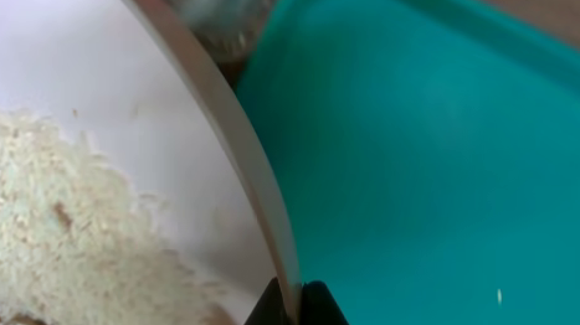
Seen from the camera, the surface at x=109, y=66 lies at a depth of 9.8 cm.
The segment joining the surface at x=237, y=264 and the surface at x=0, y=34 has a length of 8.7 cm.
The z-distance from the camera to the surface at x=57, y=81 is 10.7 cm.
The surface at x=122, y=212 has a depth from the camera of 11.4 cm.
